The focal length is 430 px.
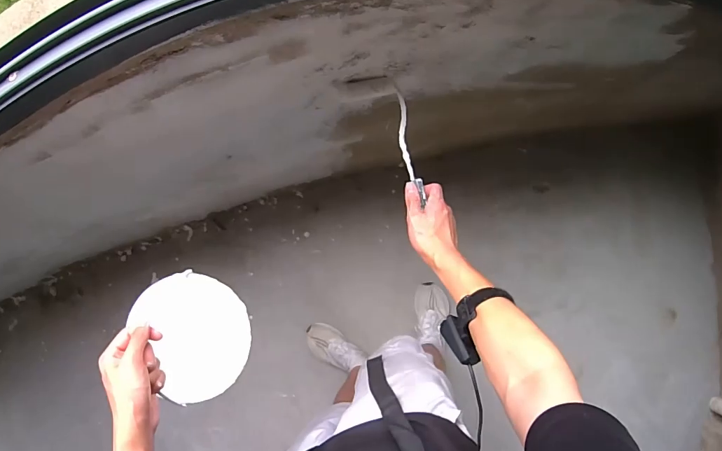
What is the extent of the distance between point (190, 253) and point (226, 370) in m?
0.96

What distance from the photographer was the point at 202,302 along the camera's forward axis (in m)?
0.55

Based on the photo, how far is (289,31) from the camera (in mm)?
457

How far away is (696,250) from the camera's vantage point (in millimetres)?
1481

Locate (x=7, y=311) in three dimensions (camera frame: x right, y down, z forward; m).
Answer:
(-1.476, 0.255, 1.326)

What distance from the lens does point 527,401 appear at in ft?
1.20

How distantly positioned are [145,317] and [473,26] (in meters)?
0.60

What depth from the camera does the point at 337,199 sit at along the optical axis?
139.7cm

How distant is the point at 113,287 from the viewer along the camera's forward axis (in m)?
1.42

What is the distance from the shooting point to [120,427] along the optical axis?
0.36m

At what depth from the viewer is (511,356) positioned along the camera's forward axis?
0.42 m

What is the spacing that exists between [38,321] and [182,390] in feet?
4.45

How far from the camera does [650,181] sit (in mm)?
1429

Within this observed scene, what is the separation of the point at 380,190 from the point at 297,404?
0.76 m

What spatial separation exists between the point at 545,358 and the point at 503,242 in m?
1.09

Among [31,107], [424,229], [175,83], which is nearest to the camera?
[31,107]

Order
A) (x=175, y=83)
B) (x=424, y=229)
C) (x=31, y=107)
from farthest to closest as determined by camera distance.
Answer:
(x=424, y=229) > (x=175, y=83) > (x=31, y=107)

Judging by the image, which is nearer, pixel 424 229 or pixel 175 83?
pixel 175 83

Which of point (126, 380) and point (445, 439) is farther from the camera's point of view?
point (445, 439)

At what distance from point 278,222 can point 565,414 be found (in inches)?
46.72

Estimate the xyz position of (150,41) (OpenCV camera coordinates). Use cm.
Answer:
(-20.5, -19.7, 36.9)

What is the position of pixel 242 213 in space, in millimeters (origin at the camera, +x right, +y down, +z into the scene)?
(-387, -49, 1389)
